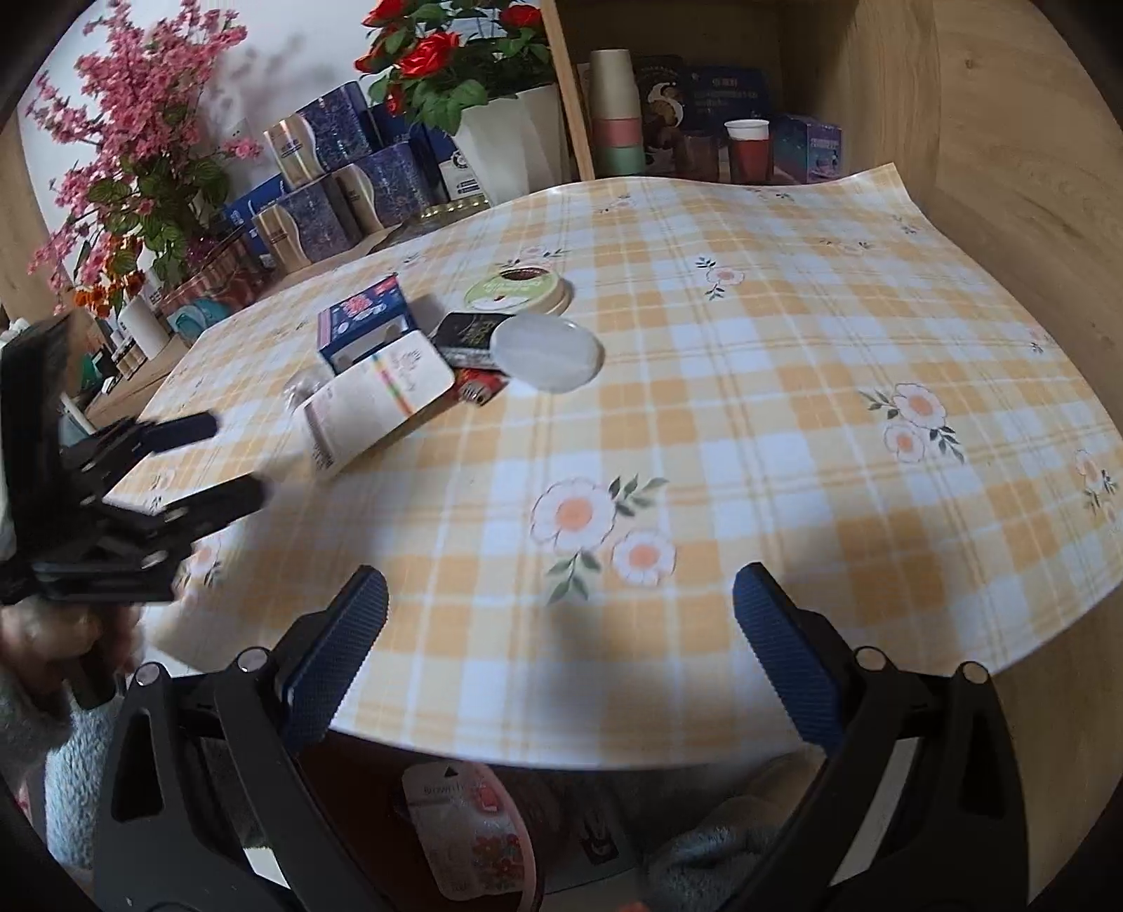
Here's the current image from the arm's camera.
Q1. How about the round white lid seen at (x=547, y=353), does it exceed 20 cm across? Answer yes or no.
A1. No

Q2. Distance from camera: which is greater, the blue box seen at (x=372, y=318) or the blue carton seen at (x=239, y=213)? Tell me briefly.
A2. The blue carton is farther.

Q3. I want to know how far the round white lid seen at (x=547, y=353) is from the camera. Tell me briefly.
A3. Looks like 25.5 cm.

